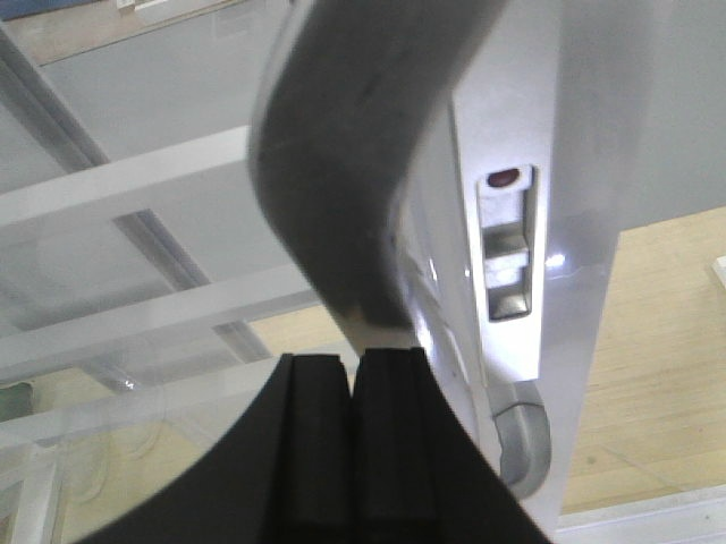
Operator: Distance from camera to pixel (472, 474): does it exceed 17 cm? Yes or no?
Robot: no
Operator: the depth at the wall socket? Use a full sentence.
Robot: This image doesn't seem to have a wall socket in it.
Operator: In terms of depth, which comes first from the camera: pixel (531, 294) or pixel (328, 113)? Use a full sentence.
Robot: Between pixel (328, 113) and pixel (531, 294), the nearer to the camera turns out to be pixel (328, 113).
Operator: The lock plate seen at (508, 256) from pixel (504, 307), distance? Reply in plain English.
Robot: Straight-line distance, the lock plate seen at (508, 256) to pixel (504, 307): 2.8 cm.
